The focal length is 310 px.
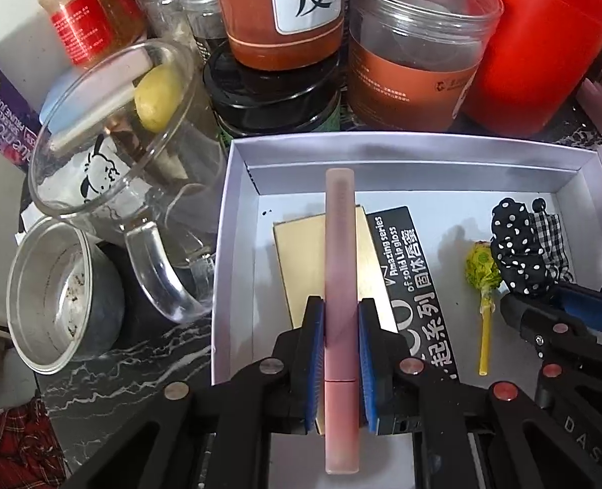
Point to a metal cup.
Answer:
[53, 294]

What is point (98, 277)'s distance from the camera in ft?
0.482

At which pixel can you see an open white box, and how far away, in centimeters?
[390, 158], 15.3 centimeters

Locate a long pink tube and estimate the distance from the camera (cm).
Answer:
(340, 268), 12.2 cm

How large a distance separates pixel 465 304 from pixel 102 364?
0.796 ft

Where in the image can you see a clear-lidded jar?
(415, 52)

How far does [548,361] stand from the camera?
86 mm

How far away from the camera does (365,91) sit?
16.3cm

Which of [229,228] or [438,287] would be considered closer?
[229,228]

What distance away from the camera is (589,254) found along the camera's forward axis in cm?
13.6

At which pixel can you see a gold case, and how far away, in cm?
[299,258], 13.9 cm

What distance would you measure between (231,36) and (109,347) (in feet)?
0.642

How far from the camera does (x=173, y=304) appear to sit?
0.102m

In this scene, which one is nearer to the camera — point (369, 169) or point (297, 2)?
point (297, 2)

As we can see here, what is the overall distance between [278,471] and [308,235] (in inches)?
5.32

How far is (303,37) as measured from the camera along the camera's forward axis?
110 millimetres

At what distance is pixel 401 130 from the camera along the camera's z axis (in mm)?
176

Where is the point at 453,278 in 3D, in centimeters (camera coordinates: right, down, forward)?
(8.8, 2.1, 16.4)

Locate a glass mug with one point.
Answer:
(123, 158)

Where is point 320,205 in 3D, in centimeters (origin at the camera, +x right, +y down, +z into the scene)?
(1.2, -2.4, 18.7)

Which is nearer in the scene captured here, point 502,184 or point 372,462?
point 372,462

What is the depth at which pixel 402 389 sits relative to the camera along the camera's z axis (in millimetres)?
74
